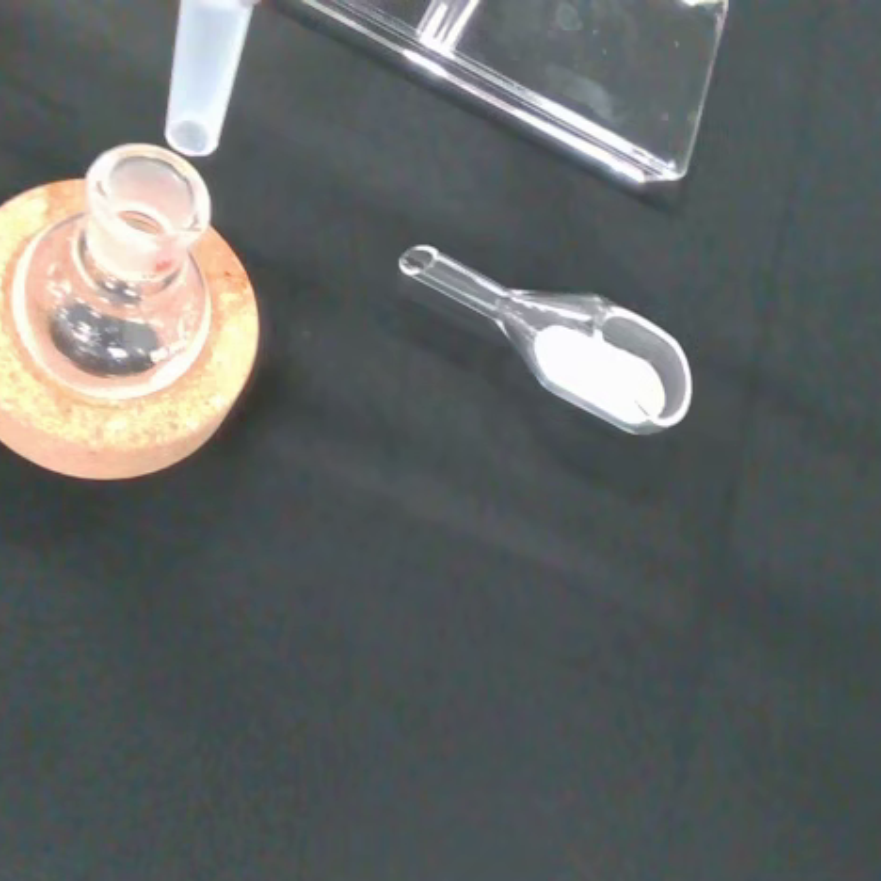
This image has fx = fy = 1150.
**Question:** How wide is the round-bottom flask seen at (112, 300) from the gripper's point of view? [cm] Reply in plain English.
**Answer:** Somewhere near 4.7 cm.

**Question:** What's the distance to the round-bottom flask seen at (112, 300) from the camera position? [cm] Reply in plain English.
**Answer:** About 28.6 cm from the camera.

